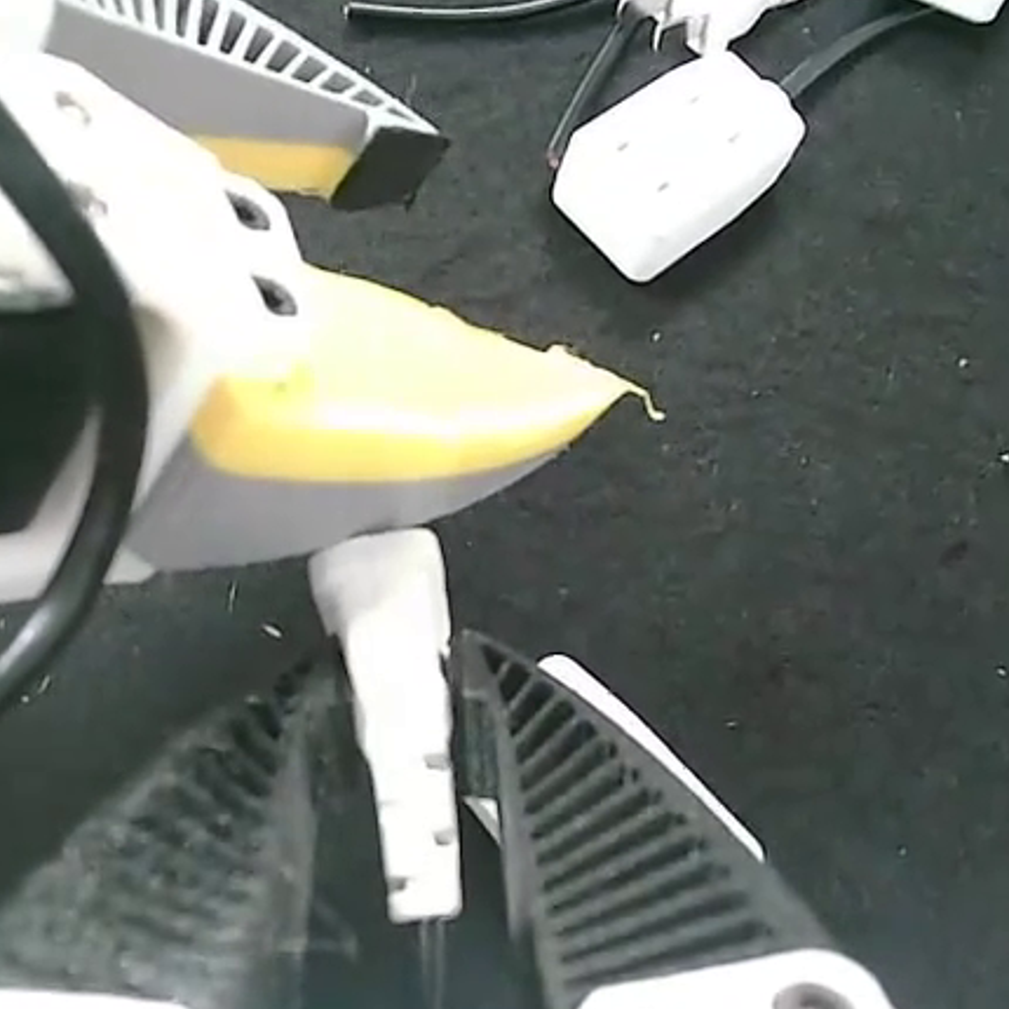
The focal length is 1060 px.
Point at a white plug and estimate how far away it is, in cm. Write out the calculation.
Position in the image: (667, 167)
Edges: (580, 229), (777, 86)
Size in the image = sqrt((777 - 580)^2 + (229 - 86)^2) = 243 px
Physical size: about 5.2 cm
Depth = focal length * physical size / size in the image = 1060 * 5.2 / 243 = 22.7 cm
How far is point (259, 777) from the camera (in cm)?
10.4
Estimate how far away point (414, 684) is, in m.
0.122
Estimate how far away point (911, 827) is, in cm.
19.0
